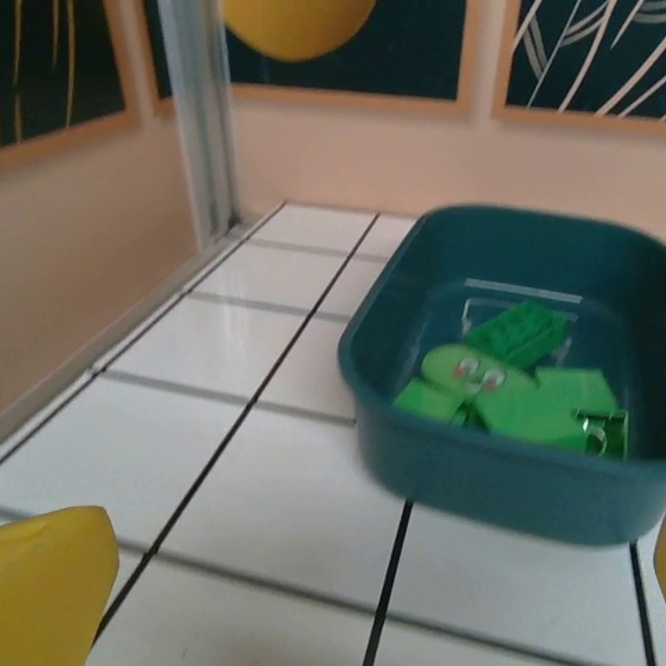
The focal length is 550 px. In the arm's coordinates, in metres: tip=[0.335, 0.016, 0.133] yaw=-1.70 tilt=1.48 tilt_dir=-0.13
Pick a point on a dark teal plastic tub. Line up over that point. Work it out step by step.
Dark teal plastic tub: at (468, 262)
Spot straight below the gripper: below the picture
Gap right in the picture ≈ 0.067 m
Gap up in the picture ≈ 0.315 m
Picture right, in the arm's axes = (cos(yaw), sin(yaw)) = (cos(-1.70), sin(-1.70)) = (-0.129, -0.992)
Picture up, in the arm's axes = (-sin(yaw), cos(yaw)) = (0.992, -0.129)
Move = gap right × picture right + gap up × picture up = 0.067 × (-0.129, -0.992) + 0.315 × (0.992, -0.129) = (0.304, -0.107) m
Goal = tip + move = (0.335, 0.016) + (0.304, -0.107) = (0.639, -0.091) m
Distance to move = √(0.304² + (-0.107)²) = 0.322 m
Lined up already (within 0.02 m)? 0.322 ≥ 0.02, so no
